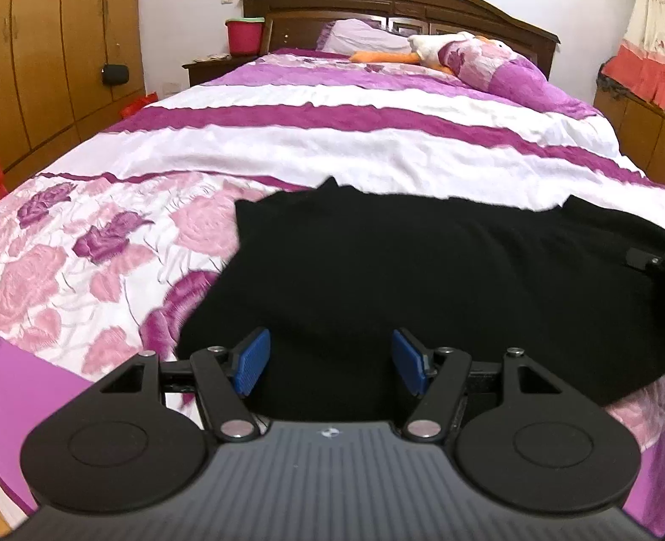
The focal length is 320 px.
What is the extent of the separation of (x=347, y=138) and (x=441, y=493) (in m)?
0.433

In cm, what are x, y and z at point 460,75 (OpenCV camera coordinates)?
(49.8, -75.1, 99.0)

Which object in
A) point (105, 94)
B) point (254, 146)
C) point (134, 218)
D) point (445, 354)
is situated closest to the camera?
point (445, 354)

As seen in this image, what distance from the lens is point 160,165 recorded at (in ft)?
1.229

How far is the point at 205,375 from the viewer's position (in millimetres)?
83

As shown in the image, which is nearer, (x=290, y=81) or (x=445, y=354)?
(x=445, y=354)

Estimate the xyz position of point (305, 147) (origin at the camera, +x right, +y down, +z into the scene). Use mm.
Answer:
(-36, -165, 401)

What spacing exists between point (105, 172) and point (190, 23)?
7.006 ft

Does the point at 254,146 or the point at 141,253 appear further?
the point at 254,146

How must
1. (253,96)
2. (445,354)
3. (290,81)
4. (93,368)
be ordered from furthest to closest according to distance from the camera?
(290,81)
(253,96)
(93,368)
(445,354)

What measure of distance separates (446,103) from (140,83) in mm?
2397

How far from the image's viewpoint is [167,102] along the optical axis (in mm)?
730

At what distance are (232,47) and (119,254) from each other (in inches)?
76.73

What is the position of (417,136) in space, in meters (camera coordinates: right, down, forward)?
(0.128, -0.200, 0.435)

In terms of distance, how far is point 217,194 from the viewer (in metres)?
0.322

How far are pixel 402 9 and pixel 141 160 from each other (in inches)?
75.72

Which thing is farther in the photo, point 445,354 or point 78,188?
point 78,188

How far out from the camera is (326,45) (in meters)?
1.515

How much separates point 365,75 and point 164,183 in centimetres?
95.0

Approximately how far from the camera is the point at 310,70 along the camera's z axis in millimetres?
1073

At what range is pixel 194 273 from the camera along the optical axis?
23.0cm

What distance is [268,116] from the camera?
55.6 centimetres

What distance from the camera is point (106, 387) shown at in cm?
6.8
